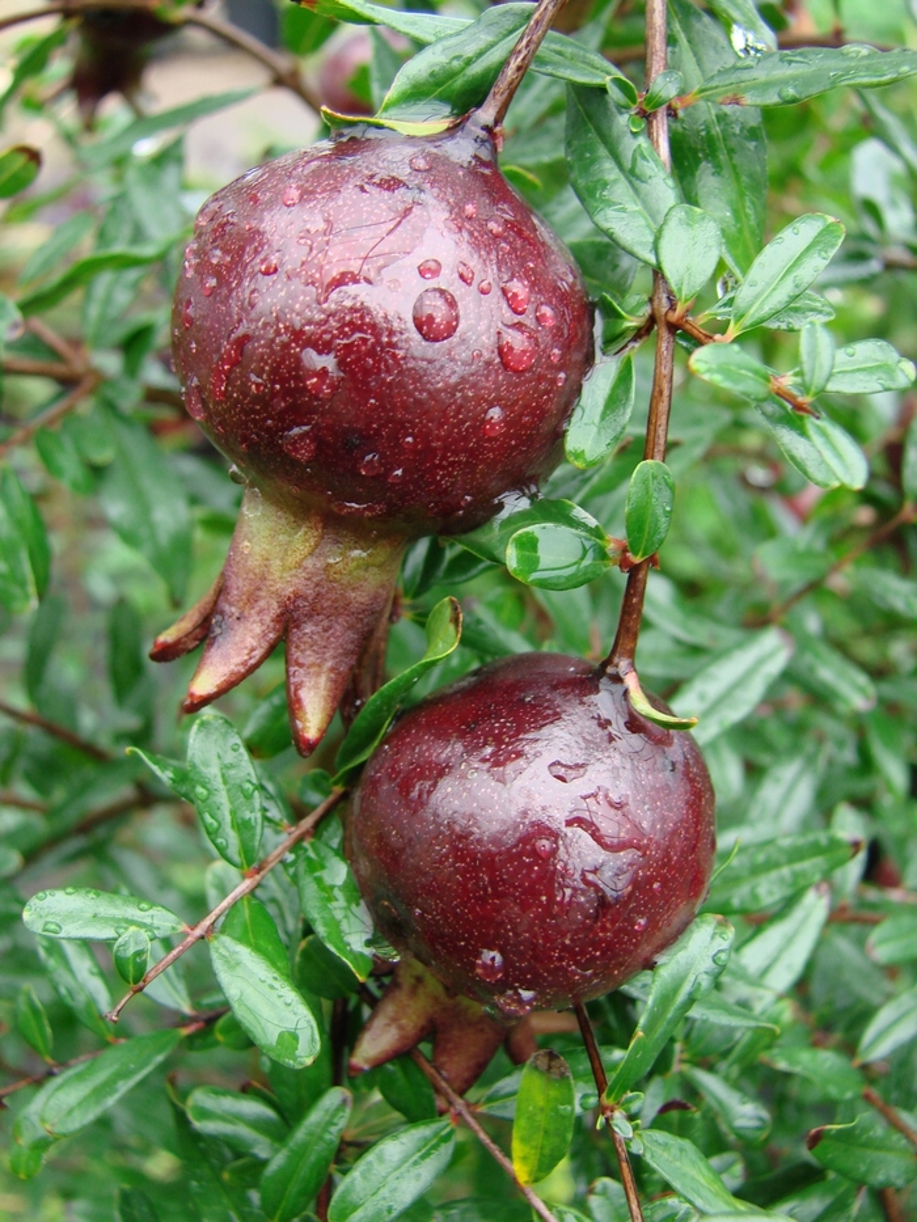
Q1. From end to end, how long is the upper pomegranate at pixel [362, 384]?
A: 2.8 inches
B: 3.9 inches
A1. A

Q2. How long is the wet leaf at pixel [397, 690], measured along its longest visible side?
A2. 1.0 inches

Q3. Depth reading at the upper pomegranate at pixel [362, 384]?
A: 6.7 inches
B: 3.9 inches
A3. A

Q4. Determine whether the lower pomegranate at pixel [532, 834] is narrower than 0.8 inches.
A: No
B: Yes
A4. A

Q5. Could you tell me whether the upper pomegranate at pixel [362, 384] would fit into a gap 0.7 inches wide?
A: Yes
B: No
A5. B

